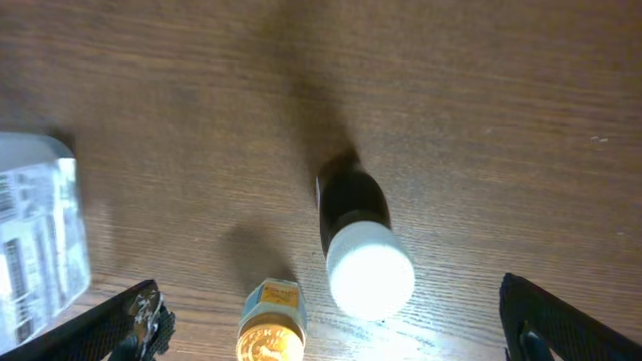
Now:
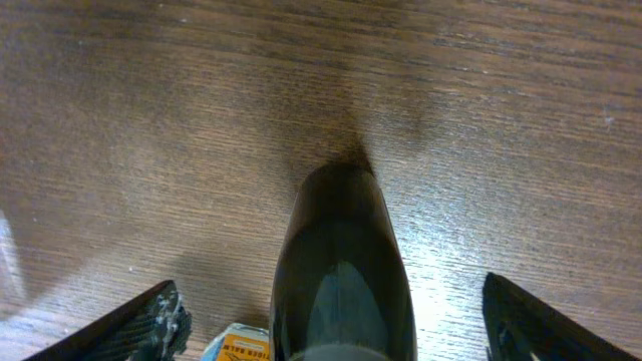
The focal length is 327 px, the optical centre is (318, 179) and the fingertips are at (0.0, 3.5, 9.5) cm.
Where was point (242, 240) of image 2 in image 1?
[276, 213]
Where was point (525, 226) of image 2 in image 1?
[453, 196]
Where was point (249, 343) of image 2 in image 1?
[280, 287]
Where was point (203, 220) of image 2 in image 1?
[250, 200]
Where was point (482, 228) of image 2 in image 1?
[427, 198]
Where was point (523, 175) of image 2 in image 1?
[448, 164]
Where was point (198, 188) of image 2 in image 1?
[249, 177]
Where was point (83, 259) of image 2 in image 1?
[161, 233]
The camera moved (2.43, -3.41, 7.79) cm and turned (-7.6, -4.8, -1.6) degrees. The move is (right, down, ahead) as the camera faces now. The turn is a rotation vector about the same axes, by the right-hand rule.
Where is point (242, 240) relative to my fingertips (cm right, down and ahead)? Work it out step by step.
In image 1: (276, 213)
Lens distortion: small
With the camera's turn undone = (276, 213) rotated by (7.6, 4.8, 1.6) degrees = (303, 169)
Shift in y = 169 - 240 = -71 px
Pixels from centre = 169 - 179 = -10 px
Depth = (focal length * move down - pixels from centre * move ahead) / shift = (327 * (-3.41) - (-10) * 7.79) / (-71) = (-1115.07 - (-77.9)) / (-71) = -1037.17 / (-71) = 14.6 cm
Right of the camera = (x - centre x) * depth / focal length = (242 - 318) * 14.6 / 327 = -3.4 cm
Down from the camera = (y - centre y) * depth / focal length = (240 - 179) * 14.6 / 327 = 2.7 cm
From the fingertips = (right, down, depth) - fingertips = (-3.4, 2.7, 14.6) - (0.0, 3.5, 9.5) = (-3.4, -0.8, 5.1) cm
Is that point where the fingertips would close? no
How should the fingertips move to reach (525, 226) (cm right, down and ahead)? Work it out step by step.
In image 1: (453, 196)
Lens distortion: small
With the camera's turn undone = (453, 196) rotated by (7.6, 4.8, 1.6) degrees = (487, 157)
Shift in y = 157 - 226 = -69 px
Pixels from centre = 157 - 179 = -22 px
Depth = (focal length * move down - pixels from centre * move ahead) / shift = (327 * (-3.41) - (-22) * 7.79) / (-69) = (-1115.07 - (-171.38)) / (-69) = -943.69 / (-69) = 13.7 cm
Right of the camera = (x - centre x) * depth / focal length = (525 - 318) * 13.7 / 327 = 8.7 cm
Down from the camera = (y - centre y) * depth / focal length = (226 - 179) * 13.7 / 327 = 2.0 cm
From the fingertips = (right, down, depth) - fingertips = (8.7, 2.0, 13.7) - (0.0, 3.5, 9.5) = (8.7, -1.5, 4.2) cm
Is that point where the fingertips would close? no
